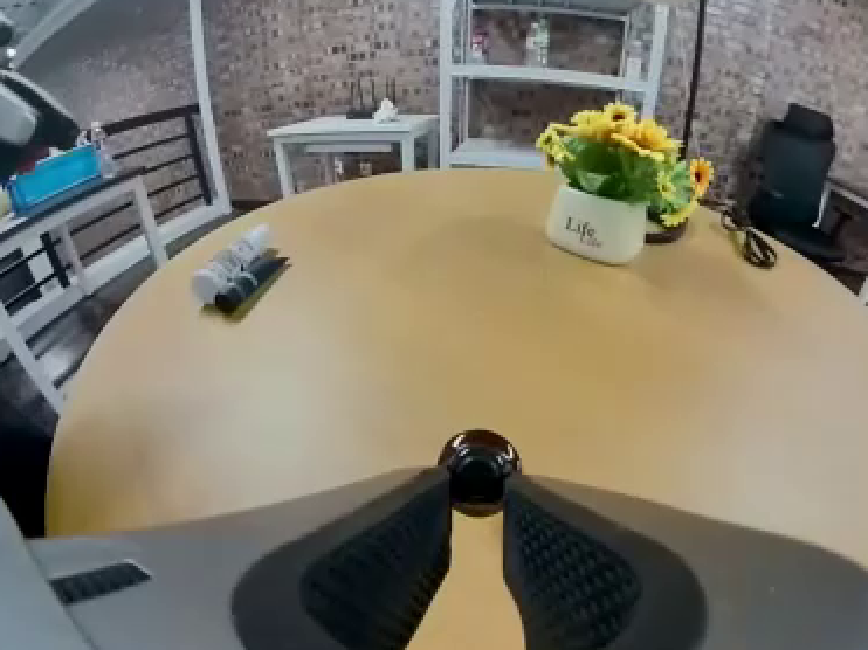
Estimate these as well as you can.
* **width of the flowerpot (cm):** 7.3
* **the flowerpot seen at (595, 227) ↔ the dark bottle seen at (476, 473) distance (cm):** 36.0
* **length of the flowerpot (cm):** 12.7
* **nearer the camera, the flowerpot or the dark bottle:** dark bottle
